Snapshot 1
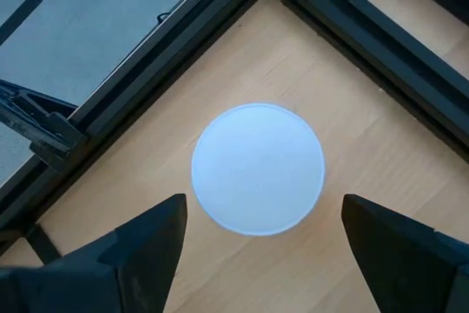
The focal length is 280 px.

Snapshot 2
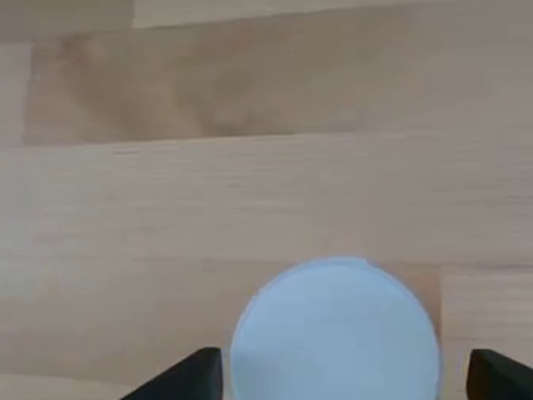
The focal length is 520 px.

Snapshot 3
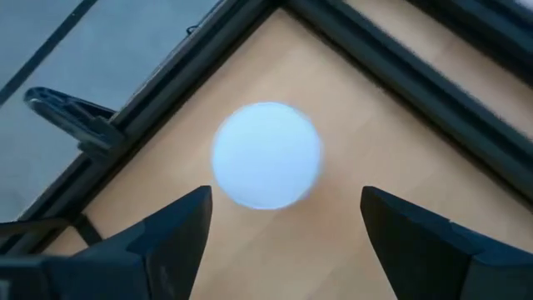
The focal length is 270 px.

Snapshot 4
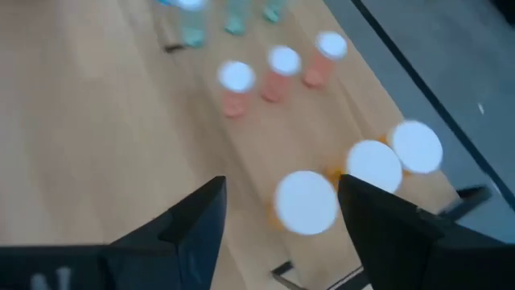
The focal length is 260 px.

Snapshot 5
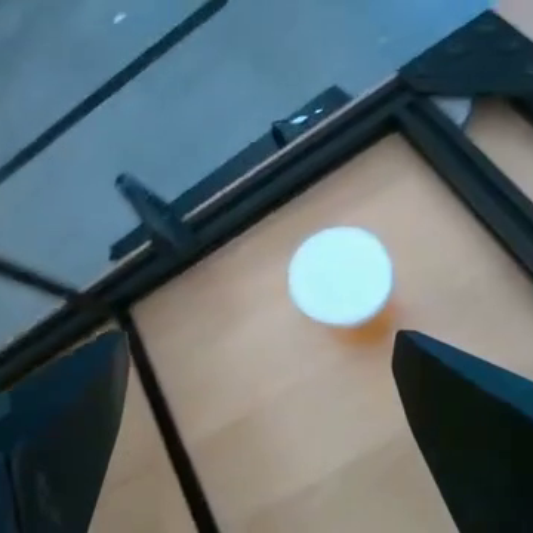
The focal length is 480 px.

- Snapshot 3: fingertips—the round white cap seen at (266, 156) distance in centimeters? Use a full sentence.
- From the end effector fingertips to the round white cap seen at (266, 156) it is 1.8 cm.
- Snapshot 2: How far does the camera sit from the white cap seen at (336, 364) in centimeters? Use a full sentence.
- Relative to the camera, the white cap seen at (336, 364) sits at a depth of 10.6 cm.
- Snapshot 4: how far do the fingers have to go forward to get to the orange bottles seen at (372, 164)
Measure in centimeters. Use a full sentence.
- The orange bottles seen at (372, 164) lie ahead of the gripper tips, along the gripper axis, by 8.8 cm.
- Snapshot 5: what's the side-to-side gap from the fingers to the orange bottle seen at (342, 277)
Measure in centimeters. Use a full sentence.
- Measured sideways from the fingers, the position of the orange bottle seen at (342, 277) is 4.1 cm to the right.
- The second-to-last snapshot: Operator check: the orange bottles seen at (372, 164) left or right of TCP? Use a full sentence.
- To reach the orange bottles seen at (372, 164), the hand has to go right.
